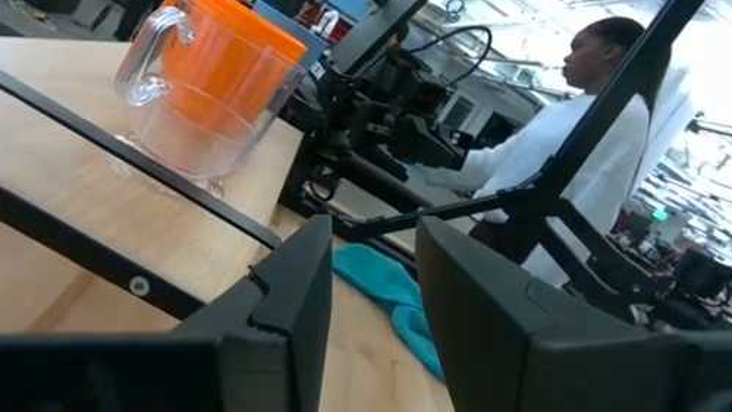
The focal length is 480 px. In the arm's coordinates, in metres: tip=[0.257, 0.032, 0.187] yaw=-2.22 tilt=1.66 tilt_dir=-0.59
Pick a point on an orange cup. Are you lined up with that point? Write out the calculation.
Orange cup: pixel (232, 52)
Where the gripper would land if it went straight down: below the picture
Gap right in the picture ≈ -0.081 m
Gap up in the picture ≈ 0.201 m
Picture right, in the arm's axes = (cos(yaw), sin(yaw)) = (cos(-2.22), sin(-2.22)) = (-0.605, -0.797)
Picture up, in the arm's axes = (-sin(yaw), cos(yaw)) = (0.797, -0.605)
Move = gap right · picture right + gap up · picture up = -0.081 · (-0.605, -0.797) + 0.201 · (0.797, -0.605) = (0.209, -0.057) m
Target = tip + move = (0.257, 0.032) + (0.209, -0.057) = (0.466, -0.025) m
Distance to move = √(0.209² + (-0.057)²) = 0.217 m
Lined up (within 0.02 m)? 0.217 ≥ 0.02, so no
